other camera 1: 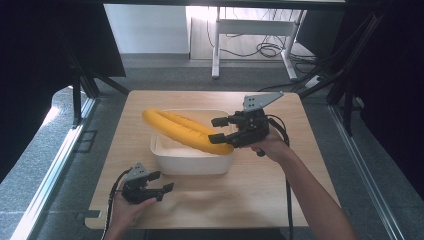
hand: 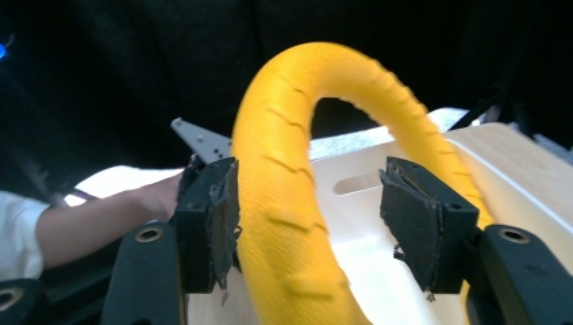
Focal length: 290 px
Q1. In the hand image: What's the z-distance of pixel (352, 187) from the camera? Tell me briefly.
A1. The estimated depth of pixel (352, 187) from the camera is 362 millimeters.

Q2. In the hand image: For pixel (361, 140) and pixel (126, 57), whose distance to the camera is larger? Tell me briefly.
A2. Of pixel (361, 140) and pixel (126, 57), the camera is farther from pixel (361, 140).

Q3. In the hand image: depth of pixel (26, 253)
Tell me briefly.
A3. Pixel (26, 253) is at a depth of 410 millimeters.

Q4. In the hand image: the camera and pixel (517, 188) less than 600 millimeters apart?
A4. yes

